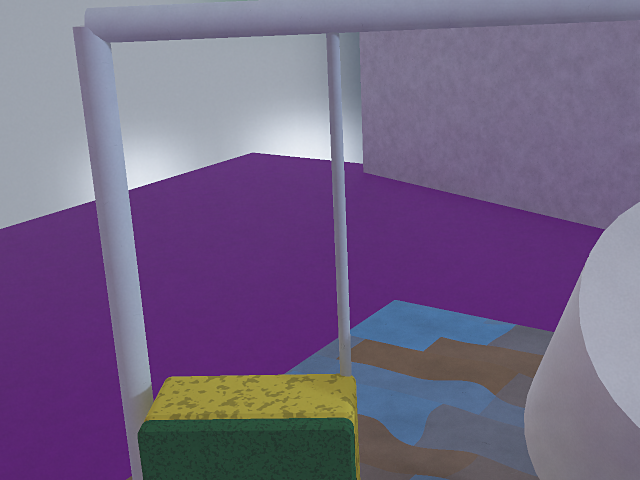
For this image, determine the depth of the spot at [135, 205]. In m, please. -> 5.01 metres.
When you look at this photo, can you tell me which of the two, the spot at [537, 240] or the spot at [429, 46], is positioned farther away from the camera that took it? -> The spot at [429, 46].
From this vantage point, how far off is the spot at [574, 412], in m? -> 0.24 metres.
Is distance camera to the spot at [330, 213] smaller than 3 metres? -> No.
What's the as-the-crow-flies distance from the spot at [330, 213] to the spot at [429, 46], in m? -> 1.17 metres.
